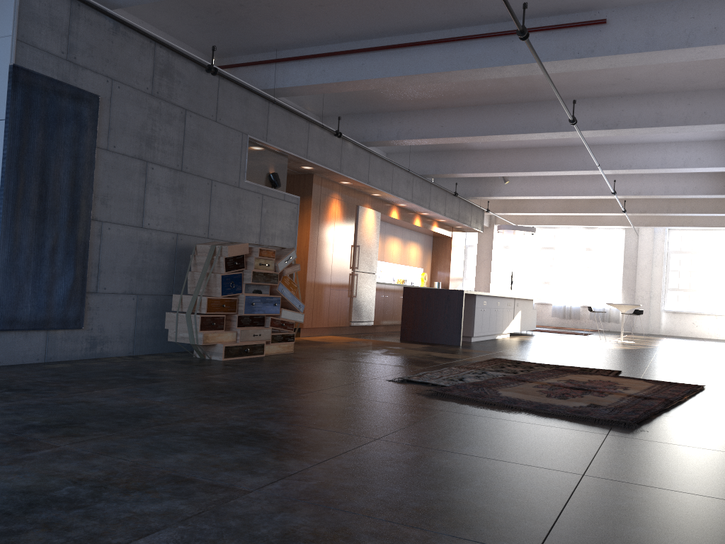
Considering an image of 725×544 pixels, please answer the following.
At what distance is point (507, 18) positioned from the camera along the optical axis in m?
7.02

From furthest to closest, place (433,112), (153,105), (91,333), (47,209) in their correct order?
1. (433,112)
2. (153,105)
3. (91,333)
4. (47,209)

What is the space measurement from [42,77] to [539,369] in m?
5.98

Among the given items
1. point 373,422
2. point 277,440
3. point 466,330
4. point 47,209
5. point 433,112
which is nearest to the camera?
point 277,440

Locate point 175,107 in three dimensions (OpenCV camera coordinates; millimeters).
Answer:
(-2341, -1956, 6877)

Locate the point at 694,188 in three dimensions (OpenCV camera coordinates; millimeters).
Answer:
(6852, -2194, 14089)

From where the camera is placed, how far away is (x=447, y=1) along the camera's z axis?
22.0 feet

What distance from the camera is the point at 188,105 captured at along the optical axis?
705 centimetres

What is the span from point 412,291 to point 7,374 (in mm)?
7217

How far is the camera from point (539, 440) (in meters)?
3.71

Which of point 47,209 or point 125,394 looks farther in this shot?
point 47,209

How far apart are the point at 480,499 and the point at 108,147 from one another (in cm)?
522

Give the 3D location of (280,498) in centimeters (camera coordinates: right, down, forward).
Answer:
(-42, 81, 239)

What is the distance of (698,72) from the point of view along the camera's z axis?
27.0 ft

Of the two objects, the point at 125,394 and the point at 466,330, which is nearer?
the point at 125,394

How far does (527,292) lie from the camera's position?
78.7 feet

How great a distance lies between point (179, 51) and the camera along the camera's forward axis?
674cm

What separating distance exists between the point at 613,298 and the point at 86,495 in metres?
22.3

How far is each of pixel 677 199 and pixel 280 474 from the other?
1668cm

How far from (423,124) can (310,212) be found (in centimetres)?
242

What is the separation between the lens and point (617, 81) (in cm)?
874

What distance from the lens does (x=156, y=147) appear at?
21.8ft
